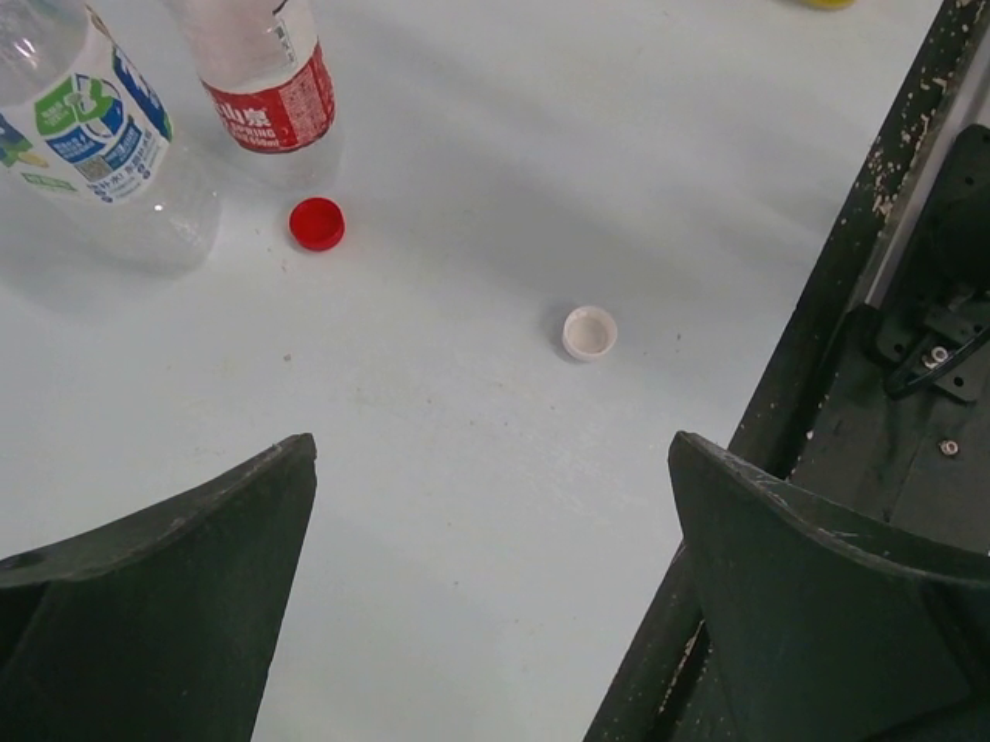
| gripper tip distance to the red cap at column 317, row 224 | 0.268 metres |
| gripper tip distance to the red label at column 276, row 119 | 0.246 metres |
| gripper tip distance to the white cap at column 590, row 328 | 0.226 metres |
